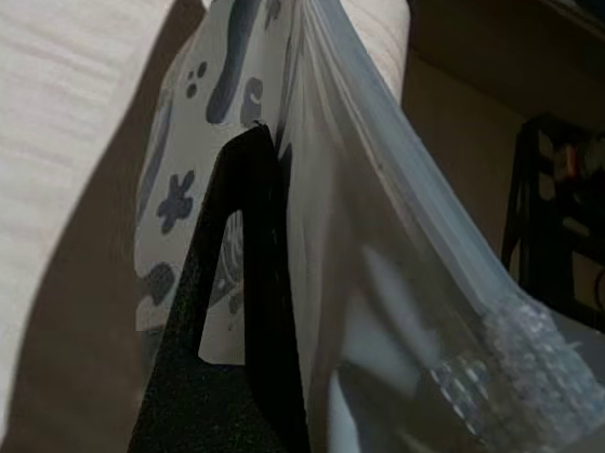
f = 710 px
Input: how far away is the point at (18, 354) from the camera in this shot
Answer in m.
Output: ~0.188m
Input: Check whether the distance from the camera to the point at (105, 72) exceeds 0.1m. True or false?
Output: true
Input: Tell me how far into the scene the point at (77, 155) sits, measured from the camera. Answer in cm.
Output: ~22.3cm
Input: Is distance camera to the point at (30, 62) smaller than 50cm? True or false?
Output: true
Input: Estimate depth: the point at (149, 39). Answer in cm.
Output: ~26.1cm
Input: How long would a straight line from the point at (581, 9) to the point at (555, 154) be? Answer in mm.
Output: ~834mm
